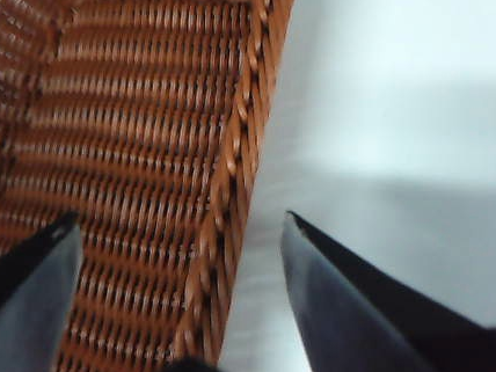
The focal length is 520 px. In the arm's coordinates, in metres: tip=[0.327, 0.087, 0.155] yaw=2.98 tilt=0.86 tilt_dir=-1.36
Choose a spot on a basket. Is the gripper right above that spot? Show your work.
Basket: at (139, 115)
Where the gripper would land: (293, 300)
Offset right in the image: about -0.071 m
Offset up in the image: about 0.096 m
Image right, in the arm's axes = (cos(yaw), sin(yaw)) = (cos(2.98), sin(2.98)) = (-0.987, 0.161)
Image up, in the arm's axes = (-sin(yaw), cos(yaw)) = (-0.161, -0.987)
Move = offset right * image right + offset up * image up = -0.071 * (-0.987, 0.161) + 0.096 * (-0.161, -0.987) = (0.055, -0.106) m
New position = tip + move = (0.327, 0.087) + (0.055, -0.106) = (0.382, -0.019) m
Length of the move = sqrt(0.055^2 + (-0.106)^2) = 0.119 m
Lined up (within 0.02 m)? 0.119 >= 0.02, so no
